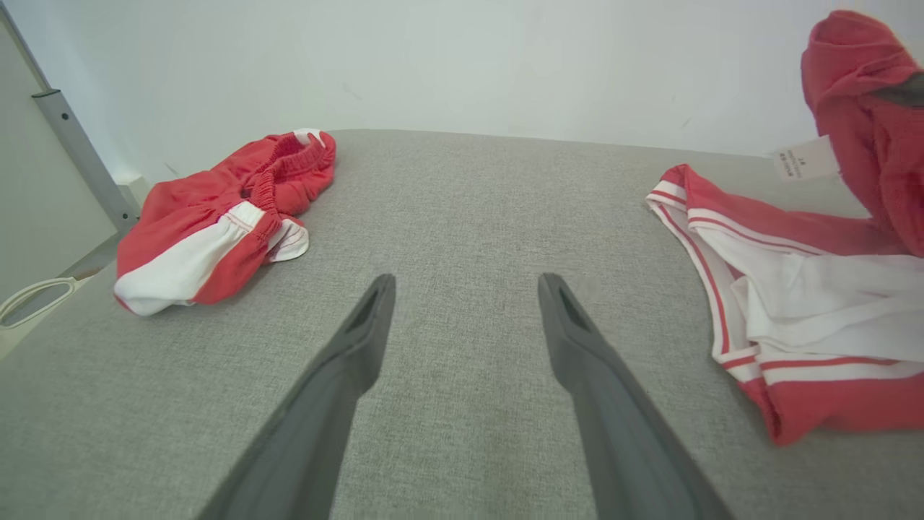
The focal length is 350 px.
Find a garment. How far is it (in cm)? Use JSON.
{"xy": [219, 226], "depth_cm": 21.3}
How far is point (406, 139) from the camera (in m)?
0.432
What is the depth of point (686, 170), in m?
0.264
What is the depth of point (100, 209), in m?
0.678
